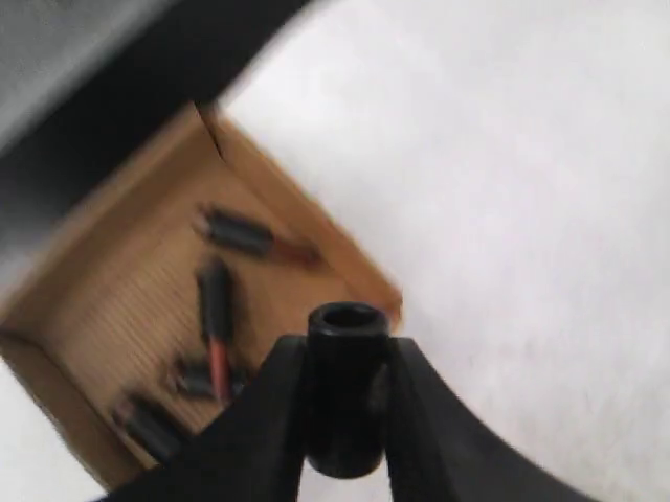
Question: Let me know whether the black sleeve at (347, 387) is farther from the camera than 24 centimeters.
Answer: No.

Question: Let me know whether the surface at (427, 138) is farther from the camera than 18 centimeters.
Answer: Yes.

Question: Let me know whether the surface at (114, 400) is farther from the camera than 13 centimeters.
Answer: Yes.

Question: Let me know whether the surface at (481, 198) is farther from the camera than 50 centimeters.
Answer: No.

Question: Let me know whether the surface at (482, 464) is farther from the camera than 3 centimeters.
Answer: Yes.

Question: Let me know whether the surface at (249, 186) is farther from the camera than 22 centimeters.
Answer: Yes.

